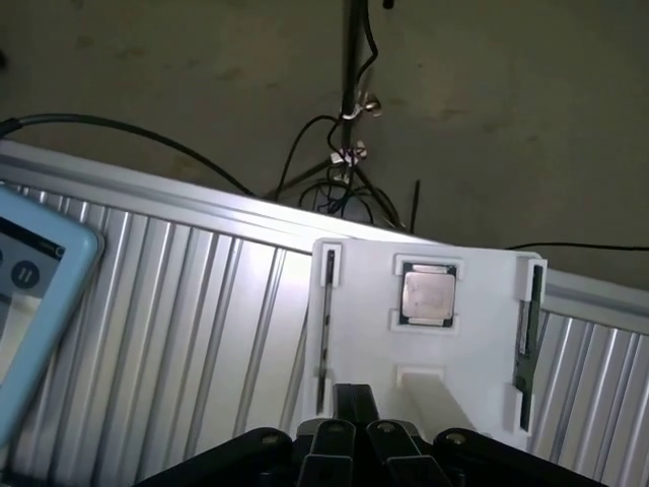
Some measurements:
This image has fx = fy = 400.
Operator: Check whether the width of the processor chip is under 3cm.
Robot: no
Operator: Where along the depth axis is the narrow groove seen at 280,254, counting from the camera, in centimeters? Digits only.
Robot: 35.5
